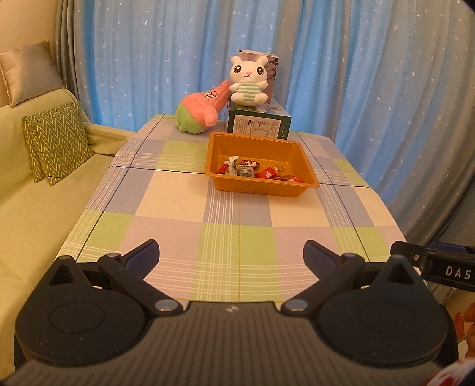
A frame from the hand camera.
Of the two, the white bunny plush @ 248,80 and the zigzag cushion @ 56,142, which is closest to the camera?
It looks like the white bunny plush is nearer.
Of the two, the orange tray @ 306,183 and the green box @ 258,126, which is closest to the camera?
It looks like the orange tray is nearer.
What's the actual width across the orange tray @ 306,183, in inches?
About 11.0 in, judging by the image.
